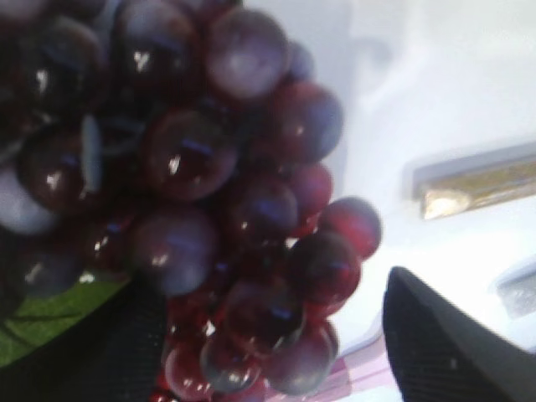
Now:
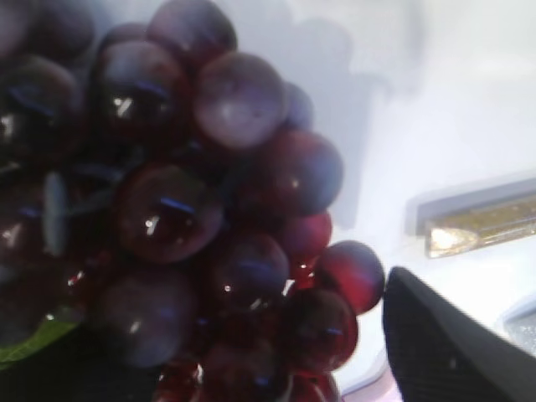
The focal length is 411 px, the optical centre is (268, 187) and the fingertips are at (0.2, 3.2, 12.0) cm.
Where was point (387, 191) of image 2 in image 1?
[384, 154]
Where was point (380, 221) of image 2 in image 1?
[378, 184]
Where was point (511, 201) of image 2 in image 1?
[503, 165]
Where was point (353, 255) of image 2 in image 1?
[354, 205]
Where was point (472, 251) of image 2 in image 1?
[466, 213]
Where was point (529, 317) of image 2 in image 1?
[523, 282]
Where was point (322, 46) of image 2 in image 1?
[324, 10]
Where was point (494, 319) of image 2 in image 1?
[488, 284]
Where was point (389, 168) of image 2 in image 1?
[386, 132]
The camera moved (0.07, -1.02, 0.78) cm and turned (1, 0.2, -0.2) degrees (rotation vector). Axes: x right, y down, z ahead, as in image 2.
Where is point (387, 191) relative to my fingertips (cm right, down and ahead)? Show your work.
Match in image 1: (384, 154)
Lens distortion: small
Corrected for the turn = (384, 154) rotated by (-1, -0.2, 0.2) degrees = (382, 162)
Shift in y = 162 - 191 = -29 px
Pixels from centre = 162 - 187 = -25 px
Depth = (focal length * move down - pixels from centre * move ahead) / shift = (411 * (-1.02) - (-25) * 0.78) / (-29) = (-419.22 - (-19.5)) / (-29) = -399.72 / (-29) = 13.8 cm
Right of the camera = (x - centre x) * depth / focal length = (387 - 268) * 13.8 / 411 = 4.0 cm
Down from the camera = (y - centre y) * depth / focal length = (191 - 187) * 13.8 / 411 = 0.1 cm
Offset = (right, down, depth) - fingertips = (4.0, 0.1, 13.8) - (0.2, 3.2, 12.0) = (3.8, -3.1, 1.8) cm
Between the fingers? no
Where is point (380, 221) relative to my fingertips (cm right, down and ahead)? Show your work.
Match in image 1: (378, 184)
Lens distortion: small
Corrected for the turn = (378, 184) rotated by (-1, -0.2, 0.2) degrees = (376, 192)
Shift in y = 192 - 221 = -29 px
Pixels from centre = 192 - 187 = 5 px
Depth = (focal length * move down - pixels from centre * move ahead) / shift = (411 * (-1.02) - 5 * 0.78) / (-29) = (-419.22 - 3.9) / (-29) = -423.12 / (-29) = 14.6 cm
Right of the camera = (x - centre x) * depth / focal length = (380 - 268) * 14.6 / 411 = 4.0 cm
Down from the camera = (y - centre y) * depth / focal length = (221 - 187) * 14.6 / 411 = 1.2 cm
Offset = (right, down, depth) - fingertips = (4.0, 1.2, 14.6) - (0.2, 3.2, 12.0) = (3.8, -2.0, 2.6) cm
Between the fingers? no
